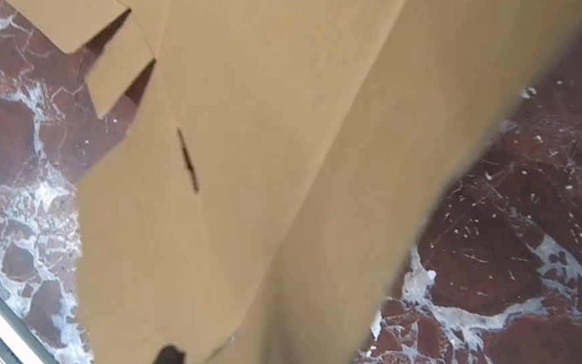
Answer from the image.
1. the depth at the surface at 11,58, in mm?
Approximately 301 millimeters
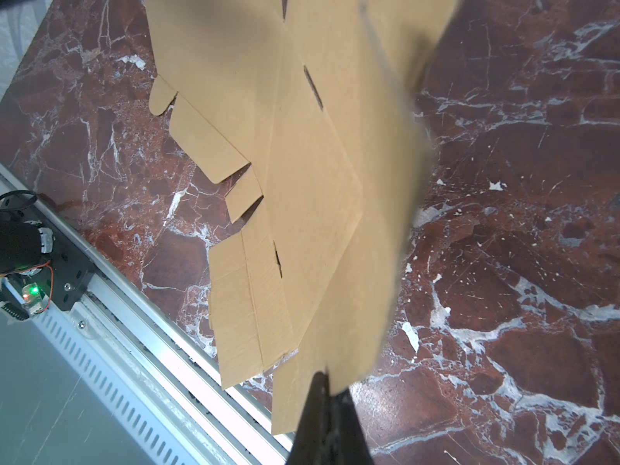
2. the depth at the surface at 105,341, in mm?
Approximately 354 millimeters
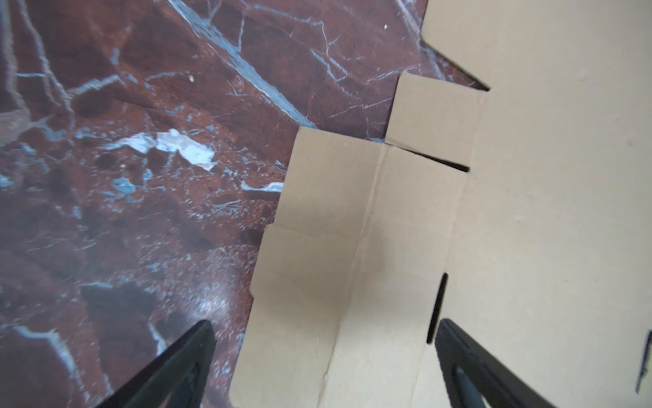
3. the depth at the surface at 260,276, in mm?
Approximately 129 millimeters
